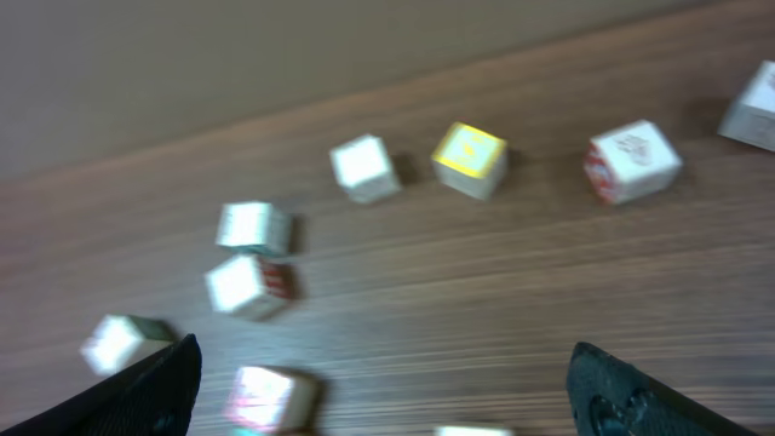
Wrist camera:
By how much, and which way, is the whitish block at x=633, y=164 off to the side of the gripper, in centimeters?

Right by 13 centimeters

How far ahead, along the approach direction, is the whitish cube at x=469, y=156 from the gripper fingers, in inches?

6 inches

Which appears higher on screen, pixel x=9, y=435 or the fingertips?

The fingertips

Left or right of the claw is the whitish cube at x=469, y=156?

Right

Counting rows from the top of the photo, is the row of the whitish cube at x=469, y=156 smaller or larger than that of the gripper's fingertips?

Smaller

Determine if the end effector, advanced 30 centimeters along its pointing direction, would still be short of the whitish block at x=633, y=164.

No

